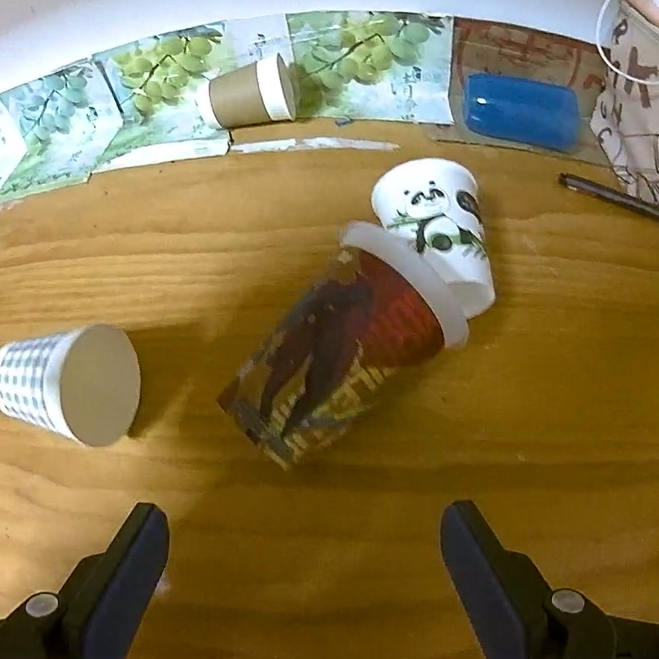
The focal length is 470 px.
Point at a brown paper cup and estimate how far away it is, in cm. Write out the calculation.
Location: (381, 312)
Opposite edges: (251, 440), (427, 264)
Apparent size = sqrt((427 - 251)^2 + (440 - 264)^2) = 249 px
Actual size: about 11.3 cm
Distance from the camera = focal length * actual size / apparent size = 470 * 11.3 / 249 = 21.3 cm
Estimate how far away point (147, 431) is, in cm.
27.3
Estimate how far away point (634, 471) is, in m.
0.22
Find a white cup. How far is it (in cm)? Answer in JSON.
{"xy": [71, 383], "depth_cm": 22.3}
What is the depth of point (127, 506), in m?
0.25
